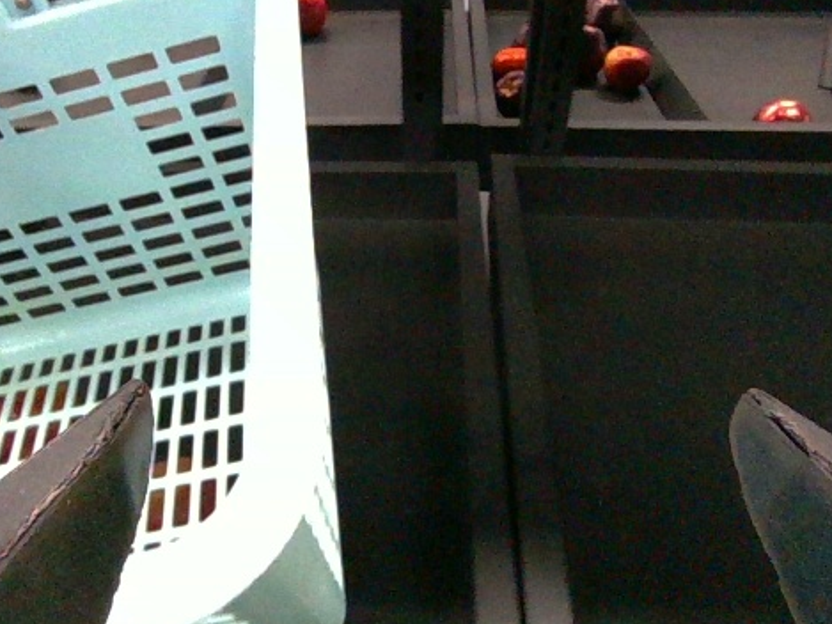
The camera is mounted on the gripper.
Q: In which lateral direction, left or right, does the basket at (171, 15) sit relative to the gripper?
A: left
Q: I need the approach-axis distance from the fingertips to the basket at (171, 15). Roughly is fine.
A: 26 centimeters
